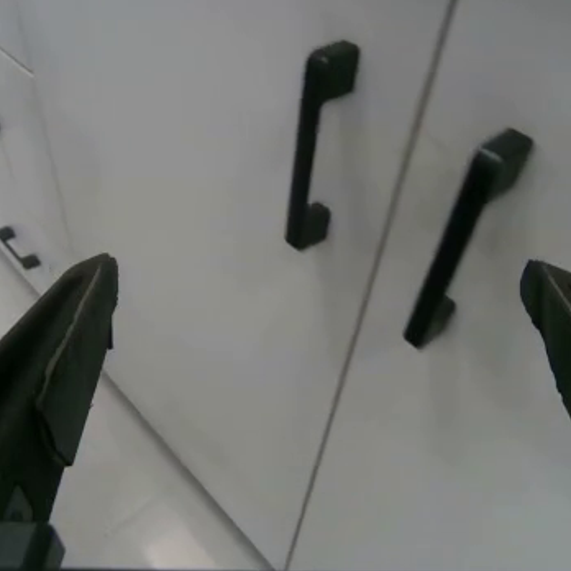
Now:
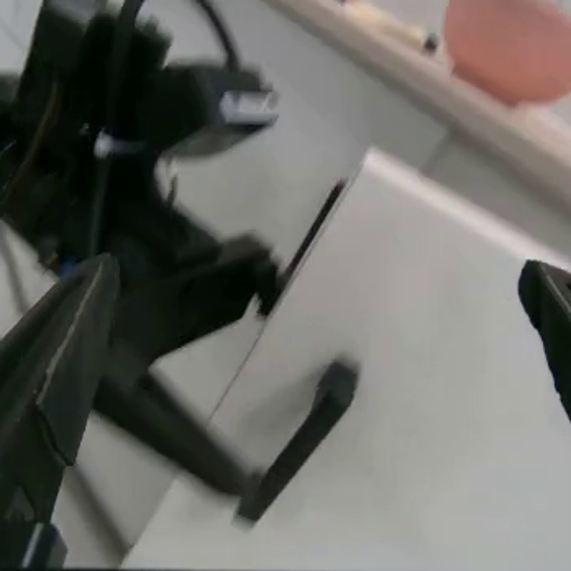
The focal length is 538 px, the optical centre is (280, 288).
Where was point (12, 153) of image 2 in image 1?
out of view
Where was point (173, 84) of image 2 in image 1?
out of view
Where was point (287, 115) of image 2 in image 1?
out of view
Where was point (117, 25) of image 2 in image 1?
out of view
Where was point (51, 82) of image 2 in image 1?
out of view
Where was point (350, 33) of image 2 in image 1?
out of view
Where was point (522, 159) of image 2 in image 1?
out of view
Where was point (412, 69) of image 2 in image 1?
out of view
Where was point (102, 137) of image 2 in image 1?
out of view
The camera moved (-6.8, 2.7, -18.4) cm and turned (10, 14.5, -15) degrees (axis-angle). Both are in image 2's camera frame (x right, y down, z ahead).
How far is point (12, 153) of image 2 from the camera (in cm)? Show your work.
Match in image 1: out of view, so can't triangulate
Estimated depth ≈ 23.9 cm
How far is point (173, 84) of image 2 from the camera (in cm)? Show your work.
Match in image 1: out of view, so can't triangulate
Estimated depth ≈ 19.3 cm
